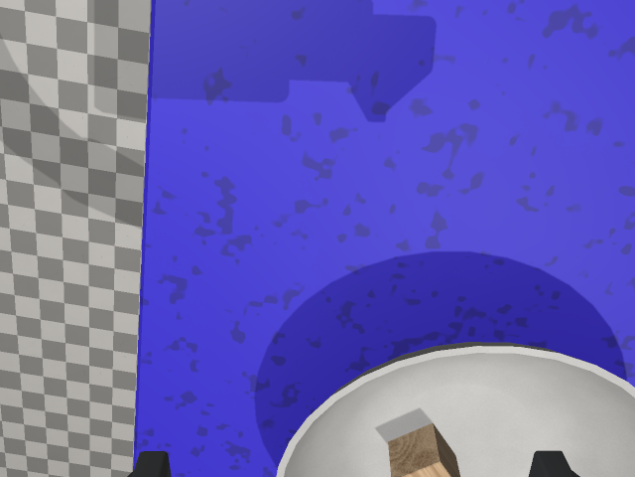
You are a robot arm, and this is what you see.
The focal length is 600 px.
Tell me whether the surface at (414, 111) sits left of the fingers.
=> No.
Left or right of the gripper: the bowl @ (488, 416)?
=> Right.
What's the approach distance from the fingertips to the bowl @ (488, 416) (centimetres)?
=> Approximately 11 cm.
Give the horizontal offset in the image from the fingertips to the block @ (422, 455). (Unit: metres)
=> Right 0.04 m.
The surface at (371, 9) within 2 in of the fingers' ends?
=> No.
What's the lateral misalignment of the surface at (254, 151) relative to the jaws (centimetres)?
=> Left 3 cm.
